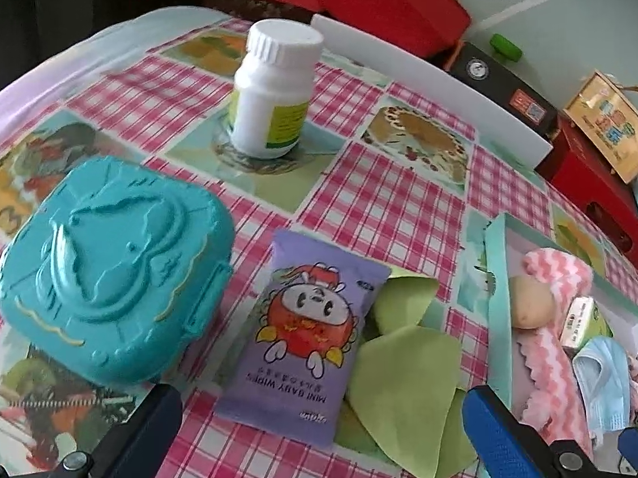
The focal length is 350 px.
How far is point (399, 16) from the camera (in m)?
0.364
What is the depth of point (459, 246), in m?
0.270
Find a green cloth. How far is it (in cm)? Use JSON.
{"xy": [401, 392], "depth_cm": 17.9}
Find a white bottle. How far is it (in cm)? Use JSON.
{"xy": [275, 76], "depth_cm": 19.3}
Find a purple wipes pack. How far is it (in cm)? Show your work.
Pixel: (285, 387)
Edges: (271, 432), (334, 246)
Span in the image = sqrt((334 - 271)^2 + (432 - 246)^2) = 196 px
Physical span: about 10.1 cm
Depth = focal length * physical span / span in the image = 350 * 10.1 / 196 = 18.0 cm
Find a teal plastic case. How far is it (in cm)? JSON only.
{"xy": [118, 270], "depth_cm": 9.4}
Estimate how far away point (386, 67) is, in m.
0.421
